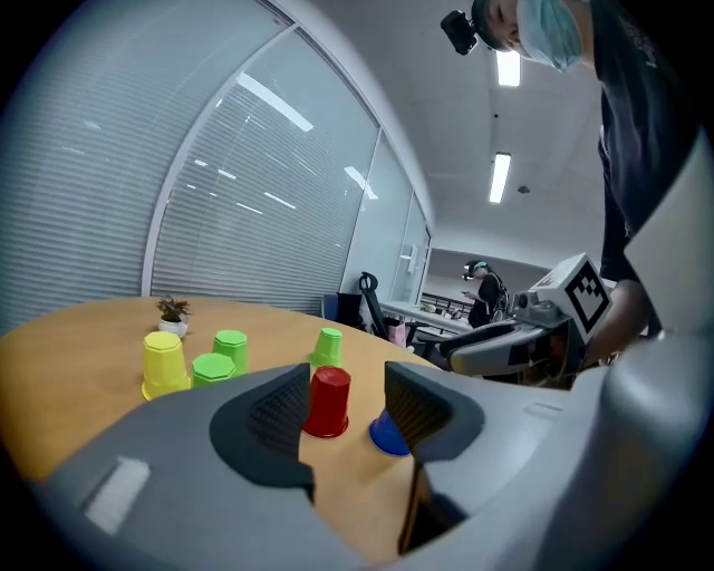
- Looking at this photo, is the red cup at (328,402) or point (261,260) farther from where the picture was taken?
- That's point (261,260).
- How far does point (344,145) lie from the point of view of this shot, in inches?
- 38.0 inches, roughly.
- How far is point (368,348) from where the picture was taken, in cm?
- Maybe 51.6 centimeters.
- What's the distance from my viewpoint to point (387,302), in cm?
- Looks like 190.8 centimeters.
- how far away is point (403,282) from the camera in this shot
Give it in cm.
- Roughly 256.1 centimeters.
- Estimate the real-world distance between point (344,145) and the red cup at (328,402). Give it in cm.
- Straight line: 135.0 centimeters.
